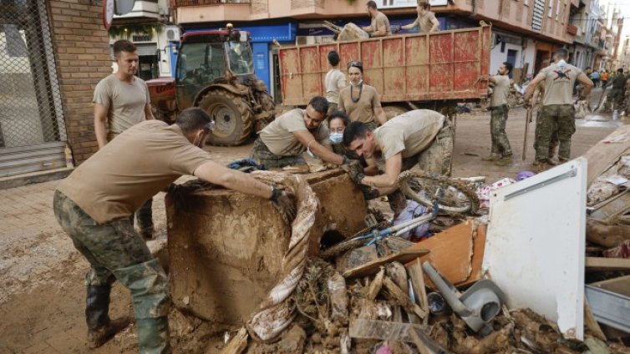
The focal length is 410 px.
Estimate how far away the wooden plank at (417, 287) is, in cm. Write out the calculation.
Edge pixels: (415, 259), (426, 311)
True span ≈ 30.6 cm
Span in pixels = √((426 − 415)² + (311 − 259)²) = 53 px
Depth = focal length × true span / span in pixels = 410 × 30.6 / 53 = 236.7 cm
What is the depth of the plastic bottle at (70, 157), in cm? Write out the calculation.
Edge pixels: (66, 143), (70, 168)
True span ≈ 39.1 cm
Span in pixels = √((70 − 66)² + (168 − 143)²) = 25 px
Depth = focal length × true span / span in pixels = 410 × 39.1 / 25 = 641.2 cm
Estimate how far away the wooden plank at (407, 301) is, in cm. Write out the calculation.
Edge pixels: (383, 280), (424, 319)
True span ≈ 30.7 cm
Span in pixels = √((424 − 383)² + (319 − 280)²) = 57 px
Depth = focal length × true span / span in pixels = 410 × 30.7 / 57 = 220.8 cm
